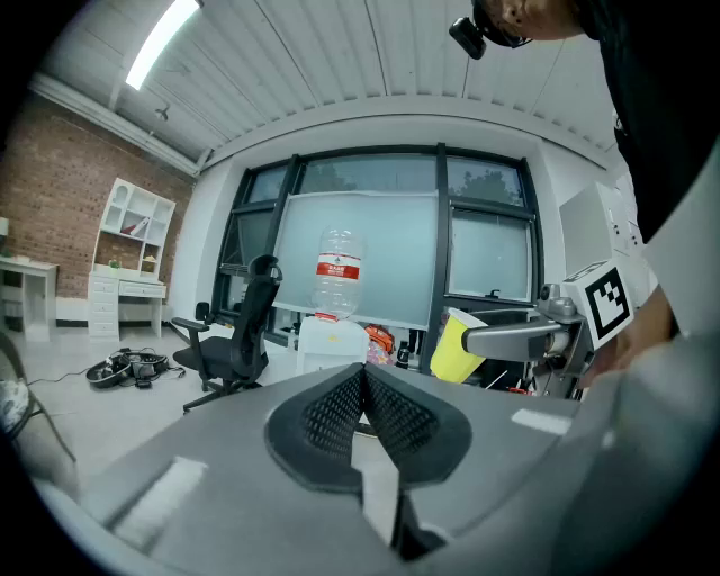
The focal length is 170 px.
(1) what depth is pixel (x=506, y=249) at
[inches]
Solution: Pixel (x=506, y=249) appears at a camera distance of 47.1 in.
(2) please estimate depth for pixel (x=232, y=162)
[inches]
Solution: Pixel (x=232, y=162) is at a depth of 65.1 in.
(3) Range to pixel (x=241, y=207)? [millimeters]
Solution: Looking through the camera, pixel (x=241, y=207) is about 1829 mm away.
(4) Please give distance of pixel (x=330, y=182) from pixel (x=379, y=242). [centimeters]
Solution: Taking depth into account, pixel (x=330, y=182) and pixel (x=379, y=242) are 91.2 cm apart.
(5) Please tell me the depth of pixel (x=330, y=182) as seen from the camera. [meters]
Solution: From the viewpoint of this photo, pixel (x=330, y=182) is 1.659 m away.
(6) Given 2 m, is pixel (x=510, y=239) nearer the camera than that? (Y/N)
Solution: Y
